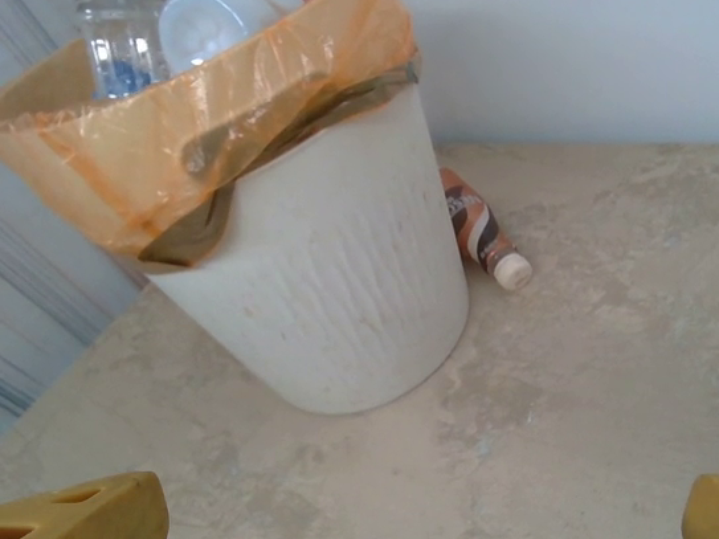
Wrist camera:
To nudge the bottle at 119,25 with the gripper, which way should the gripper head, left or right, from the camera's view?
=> Left
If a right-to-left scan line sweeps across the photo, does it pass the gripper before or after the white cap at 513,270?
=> After
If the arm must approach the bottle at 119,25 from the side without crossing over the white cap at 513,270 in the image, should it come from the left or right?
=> Left
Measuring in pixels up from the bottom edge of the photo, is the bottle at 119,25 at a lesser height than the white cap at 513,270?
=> No
